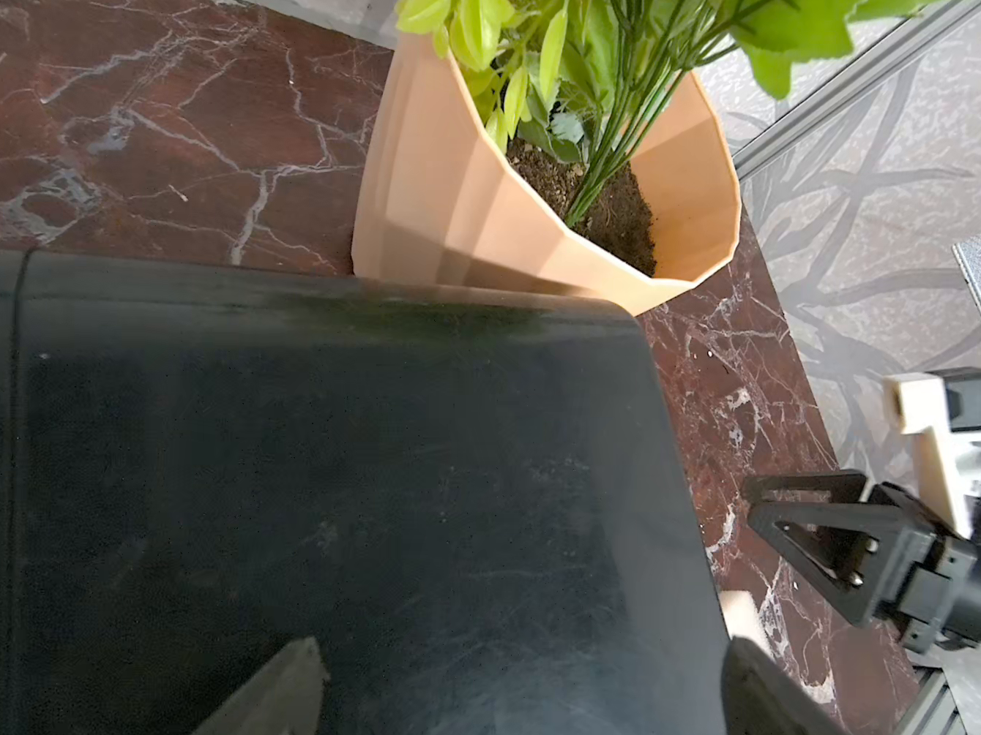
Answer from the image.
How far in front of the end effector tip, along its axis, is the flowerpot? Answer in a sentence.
The fingertips would come level with the flowerpot after a forward move of 160 millimeters.
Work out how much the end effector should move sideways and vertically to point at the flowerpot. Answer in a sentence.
Relative to where the gripper currently aims, the flowerpot lies 27 millimeters left and 51 millimeters up.
